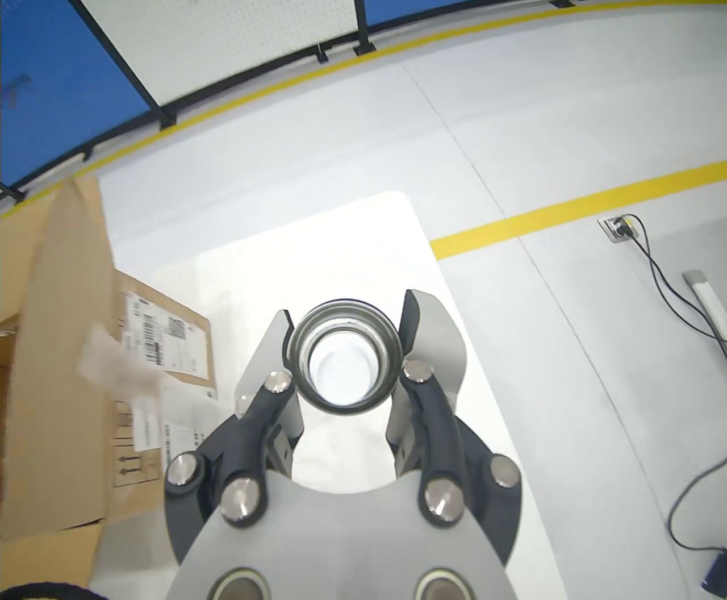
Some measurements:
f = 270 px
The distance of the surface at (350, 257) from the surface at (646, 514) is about 106 cm.
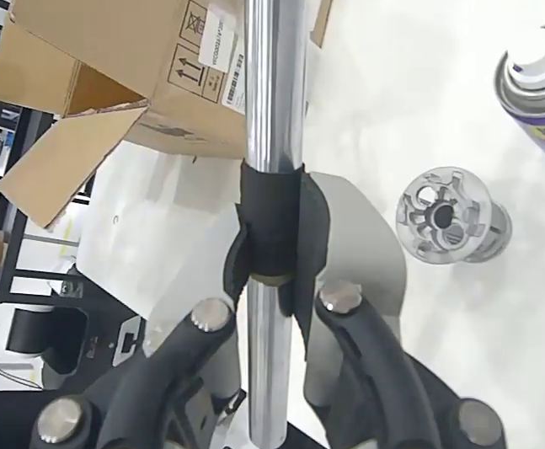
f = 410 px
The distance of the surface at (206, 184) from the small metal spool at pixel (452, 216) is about 38 cm.
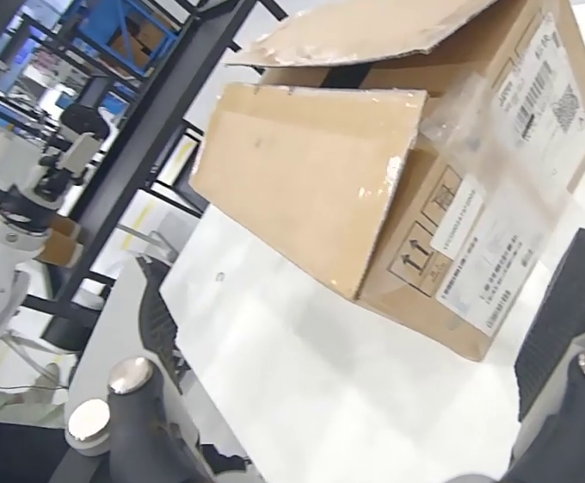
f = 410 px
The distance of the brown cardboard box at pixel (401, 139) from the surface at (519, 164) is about 10 cm.
